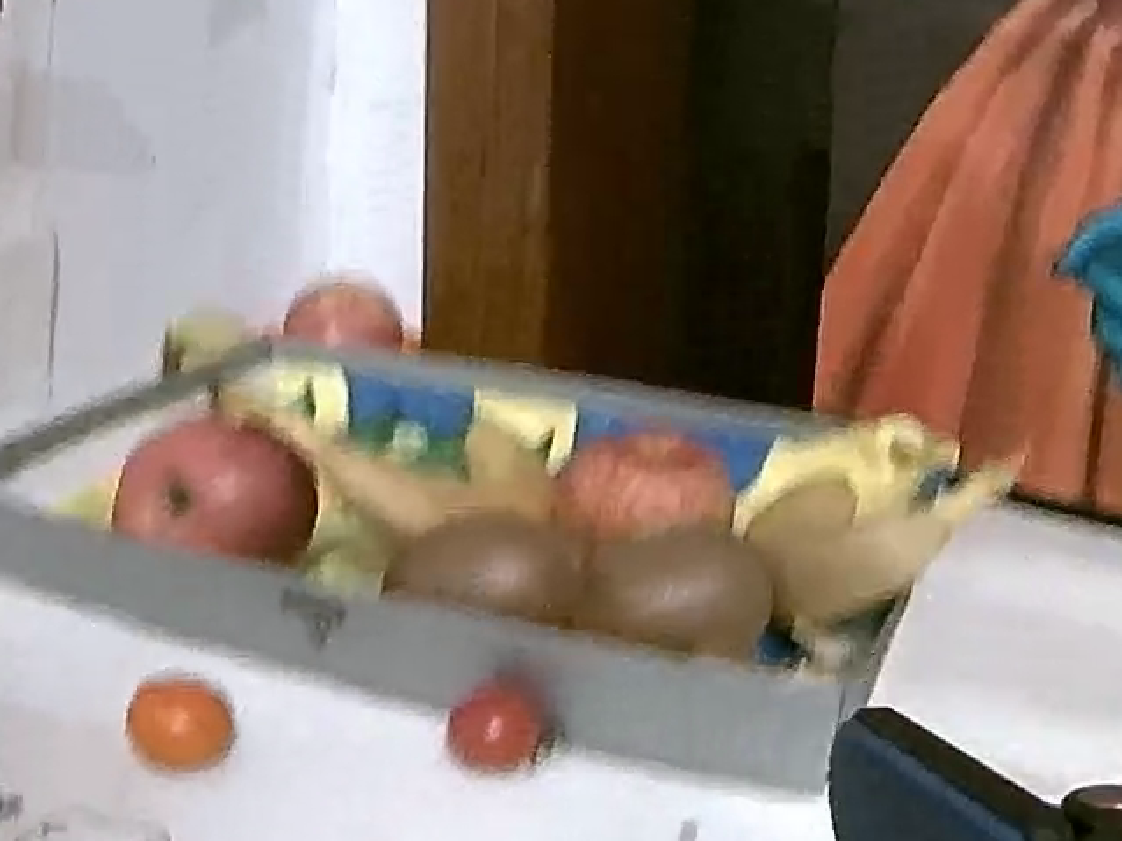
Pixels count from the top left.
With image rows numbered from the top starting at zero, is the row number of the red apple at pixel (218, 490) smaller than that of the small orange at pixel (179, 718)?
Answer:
yes
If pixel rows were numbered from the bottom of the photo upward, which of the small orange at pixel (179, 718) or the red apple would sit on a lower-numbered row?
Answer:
the small orange
